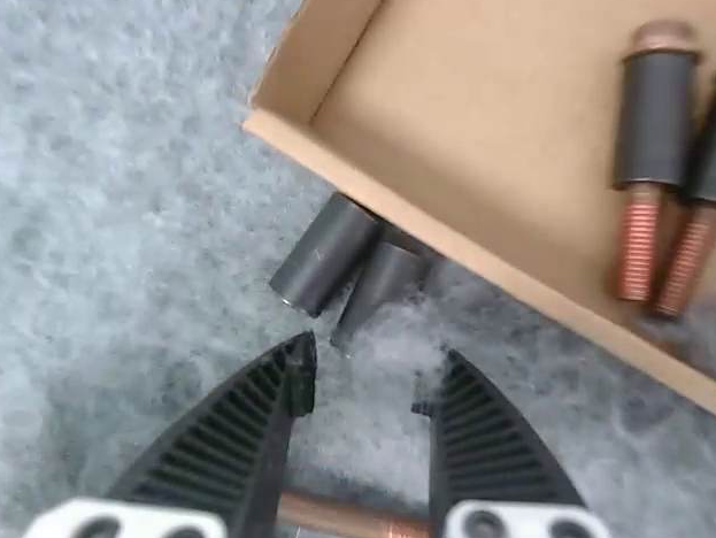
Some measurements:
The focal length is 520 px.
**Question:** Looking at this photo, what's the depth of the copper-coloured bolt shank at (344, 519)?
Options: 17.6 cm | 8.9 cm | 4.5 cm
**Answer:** 17.6 cm

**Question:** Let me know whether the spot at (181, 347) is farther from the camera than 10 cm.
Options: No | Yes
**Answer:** Yes

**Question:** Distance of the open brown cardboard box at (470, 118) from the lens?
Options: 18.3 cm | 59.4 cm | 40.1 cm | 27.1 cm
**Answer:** 18.3 cm

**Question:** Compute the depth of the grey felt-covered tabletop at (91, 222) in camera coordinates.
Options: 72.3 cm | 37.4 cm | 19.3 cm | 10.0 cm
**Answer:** 19.3 cm

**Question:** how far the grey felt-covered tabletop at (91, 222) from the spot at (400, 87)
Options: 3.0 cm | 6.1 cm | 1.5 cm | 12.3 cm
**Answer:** 12.3 cm

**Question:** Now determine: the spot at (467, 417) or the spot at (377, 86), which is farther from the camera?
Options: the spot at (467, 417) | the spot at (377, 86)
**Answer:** the spot at (377, 86)

